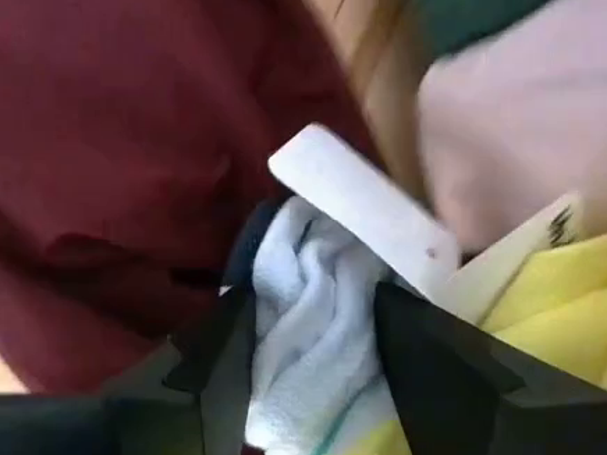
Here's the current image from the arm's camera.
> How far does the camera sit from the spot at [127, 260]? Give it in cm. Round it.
Somewhere near 11 cm.
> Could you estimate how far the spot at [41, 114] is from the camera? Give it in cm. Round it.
That's 11 cm.
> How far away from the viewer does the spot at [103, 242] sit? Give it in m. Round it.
The spot at [103, 242] sits about 0.11 m away.
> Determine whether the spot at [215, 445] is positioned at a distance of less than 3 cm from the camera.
nope
